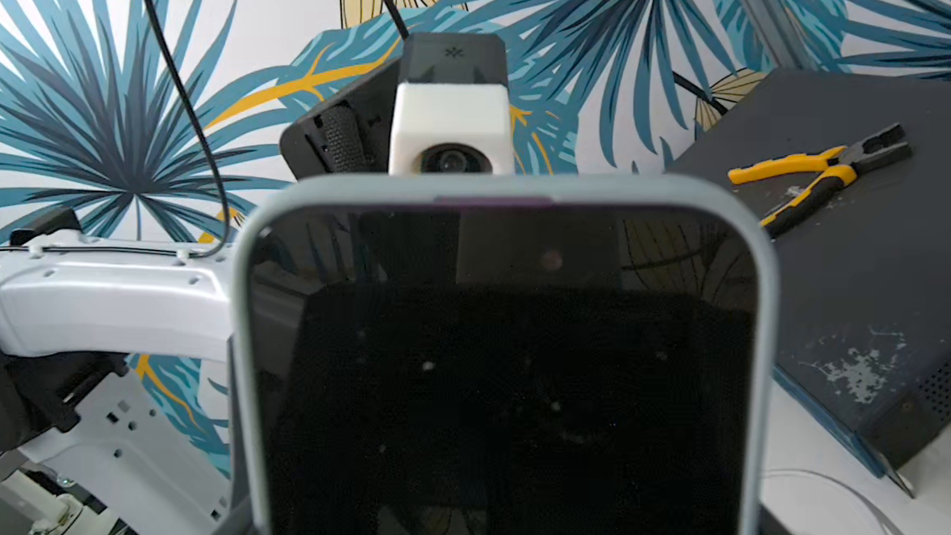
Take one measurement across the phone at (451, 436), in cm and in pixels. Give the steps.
Physical size ~ 7.2 cm
Opposite edges: (237, 435), (762, 438)
Apparent size = sqrt((762 - 237)**2 + (438 - 435)**2) = 525 px
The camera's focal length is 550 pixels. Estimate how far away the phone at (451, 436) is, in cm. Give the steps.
Depth = focal length * physical size / apparent size = 550 * 7.2 / 525 = 7.5 cm
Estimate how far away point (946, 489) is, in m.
0.323
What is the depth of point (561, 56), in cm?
71.6
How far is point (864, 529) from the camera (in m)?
0.335
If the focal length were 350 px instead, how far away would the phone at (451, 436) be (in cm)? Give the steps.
Depth = focal length * physical size / apparent size = 350 * 7.2 / 525 = 4.8 cm
